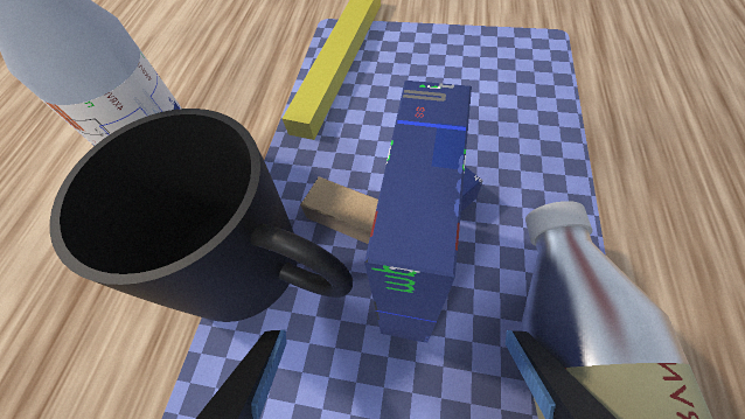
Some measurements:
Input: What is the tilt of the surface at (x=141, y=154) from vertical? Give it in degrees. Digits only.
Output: 2
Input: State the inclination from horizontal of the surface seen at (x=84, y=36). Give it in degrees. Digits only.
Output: 66
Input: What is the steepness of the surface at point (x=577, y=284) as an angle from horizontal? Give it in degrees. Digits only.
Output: 35
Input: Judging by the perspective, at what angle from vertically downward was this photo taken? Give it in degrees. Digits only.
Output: 29
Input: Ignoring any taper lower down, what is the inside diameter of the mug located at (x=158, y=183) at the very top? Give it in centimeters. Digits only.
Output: 8
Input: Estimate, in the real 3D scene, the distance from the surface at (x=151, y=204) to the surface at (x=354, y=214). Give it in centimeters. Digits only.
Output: 11
